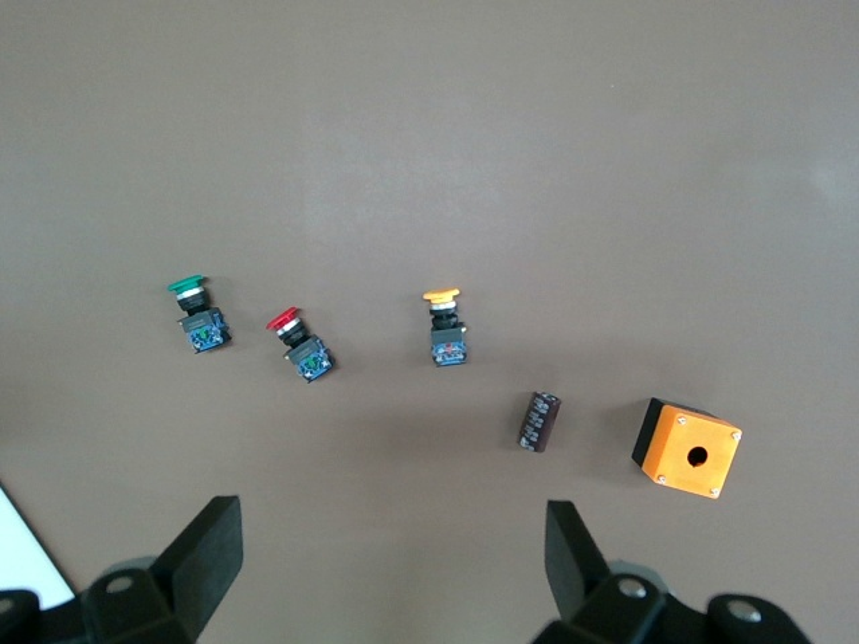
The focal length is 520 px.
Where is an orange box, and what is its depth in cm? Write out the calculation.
Pixel: (685, 450)
Endpoints: (672, 487), (698, 411)
Size in the image = √((698 − 672)² + (487 − 411)²) = 80 px
Actual size ≈ 8.3 cm
Distance from the camera = focal length × actual size / size in the image = 520 × 8.3 / 80 = 54.0 cm
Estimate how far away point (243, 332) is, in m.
0.578
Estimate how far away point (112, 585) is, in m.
0.106
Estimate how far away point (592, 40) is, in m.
0.538
